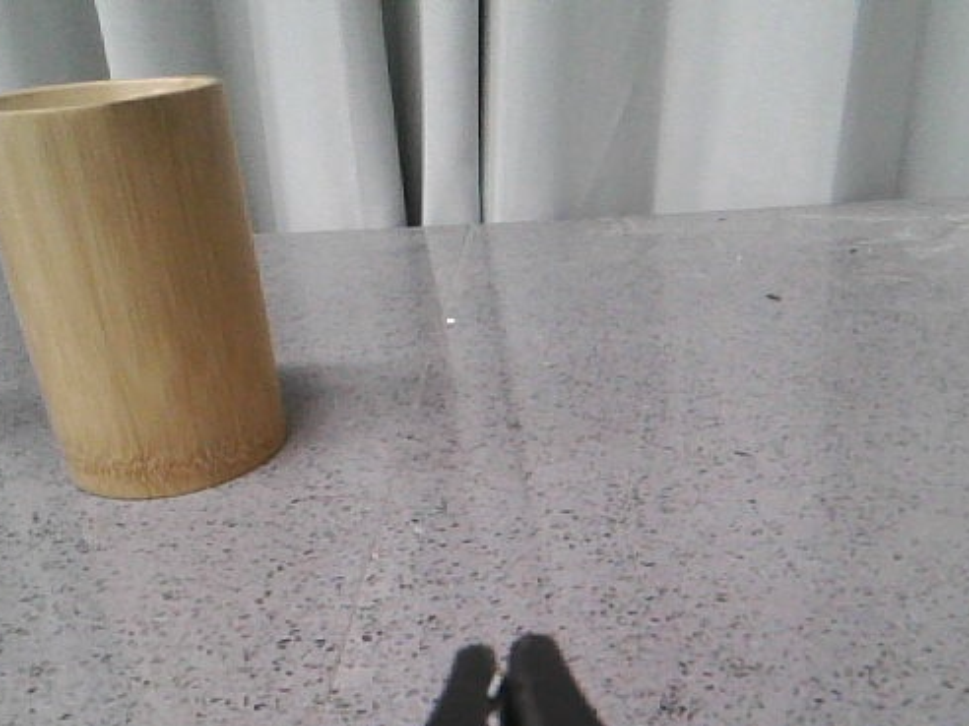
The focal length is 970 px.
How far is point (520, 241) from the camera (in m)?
0.613
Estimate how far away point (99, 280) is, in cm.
29.9
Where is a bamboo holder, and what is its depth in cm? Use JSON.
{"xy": [125, 284], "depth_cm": 30.1}
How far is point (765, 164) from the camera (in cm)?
65.7
